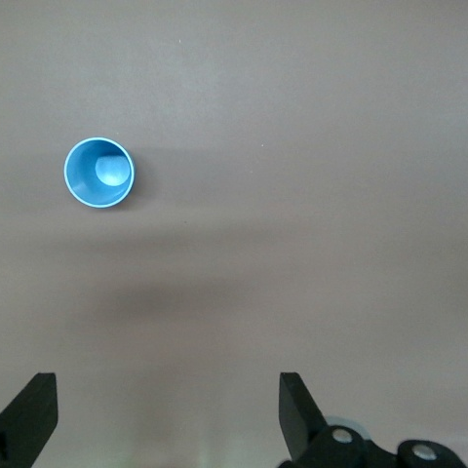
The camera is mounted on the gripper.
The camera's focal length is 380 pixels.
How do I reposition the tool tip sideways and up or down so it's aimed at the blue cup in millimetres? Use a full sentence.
Along its own axes, the gripper should go toward the blue cup by 122 millimeters to the left and 131 millimeters up.
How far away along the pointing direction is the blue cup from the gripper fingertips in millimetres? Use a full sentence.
In the pointing direction, the distance still to close between the jaws and the blue cup is 370 millimeters.
